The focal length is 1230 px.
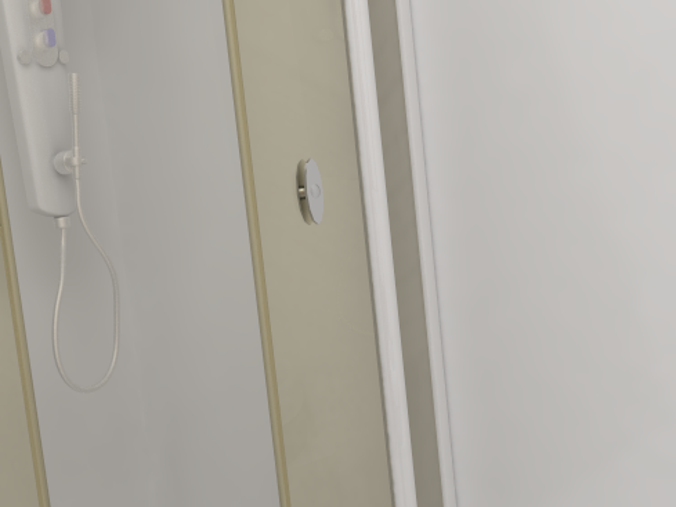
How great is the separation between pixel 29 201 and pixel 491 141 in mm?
933

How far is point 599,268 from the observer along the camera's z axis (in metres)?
2.23

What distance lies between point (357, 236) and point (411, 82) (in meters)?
0.36

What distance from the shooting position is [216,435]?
2805 millimetres

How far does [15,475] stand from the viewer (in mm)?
1969

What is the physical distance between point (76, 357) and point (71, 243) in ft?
0.86

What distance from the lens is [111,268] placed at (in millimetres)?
2542

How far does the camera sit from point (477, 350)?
2.39 metres

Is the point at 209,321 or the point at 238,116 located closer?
the point at 238,116

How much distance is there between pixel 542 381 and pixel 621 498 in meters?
0.25

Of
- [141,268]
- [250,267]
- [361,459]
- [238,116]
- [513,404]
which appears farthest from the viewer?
[141,268]

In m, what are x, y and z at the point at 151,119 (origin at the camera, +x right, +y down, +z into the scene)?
(-0.43, -0.31, 2.80)

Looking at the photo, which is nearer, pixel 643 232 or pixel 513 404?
pixel 643 232

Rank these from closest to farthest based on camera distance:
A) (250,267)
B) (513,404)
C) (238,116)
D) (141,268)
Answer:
(238,116) → (513,404) → (250,267) → (141,268)

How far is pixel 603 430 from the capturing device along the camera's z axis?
226 centimetres

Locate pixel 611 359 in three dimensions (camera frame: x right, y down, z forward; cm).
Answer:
(48, 19, 223)

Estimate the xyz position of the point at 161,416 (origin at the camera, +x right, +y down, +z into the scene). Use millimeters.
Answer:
(-424, 391, 2904)

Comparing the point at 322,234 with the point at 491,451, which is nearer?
the point at 322,234

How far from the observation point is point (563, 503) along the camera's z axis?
91.3 inches

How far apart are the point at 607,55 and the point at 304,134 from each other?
0.54m

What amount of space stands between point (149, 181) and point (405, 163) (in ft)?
2.44

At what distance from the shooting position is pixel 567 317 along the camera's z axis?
7.45 feet

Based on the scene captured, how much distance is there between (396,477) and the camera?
2221mm
